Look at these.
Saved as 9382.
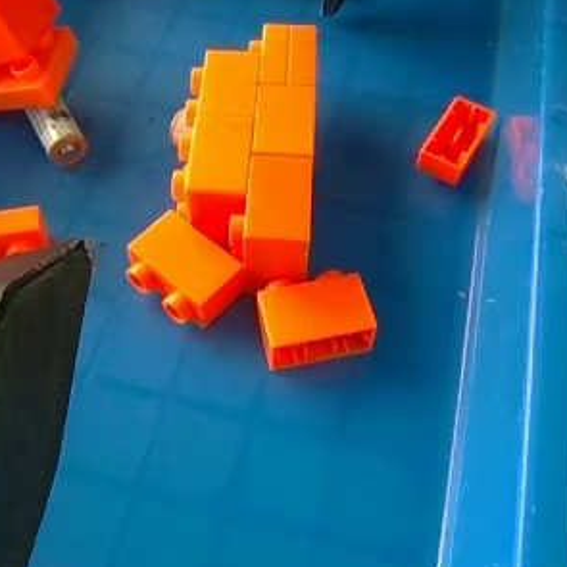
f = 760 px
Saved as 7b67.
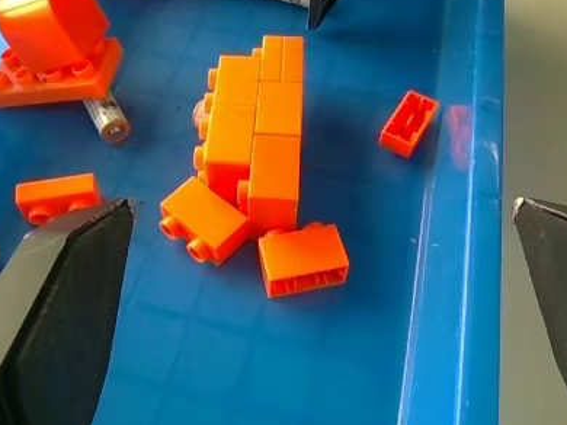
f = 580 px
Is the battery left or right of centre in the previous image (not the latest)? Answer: left
